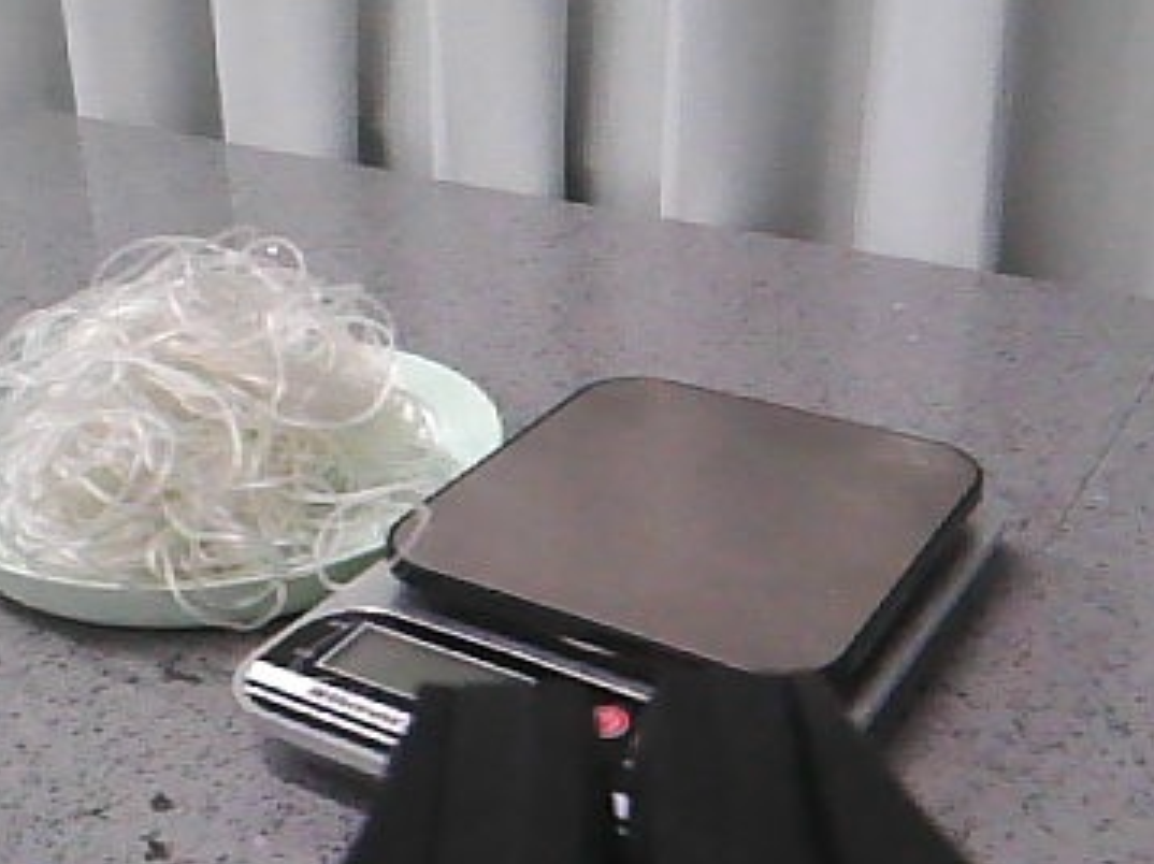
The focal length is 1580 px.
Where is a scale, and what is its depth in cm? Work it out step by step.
Location: (668, 530)
Endpoints: (351, 582), (989, 557)
Span in the image = √((989 - 351)² + (582 - 557)²) = 638 px
Physical span ≈ 18.8 cm
Depth = focal length · physical span / span in the image = 1580 · 18.8 / 638 = 46.6 cm
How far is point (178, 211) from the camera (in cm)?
84.2
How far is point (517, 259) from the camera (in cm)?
77.3
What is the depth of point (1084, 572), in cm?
50.2
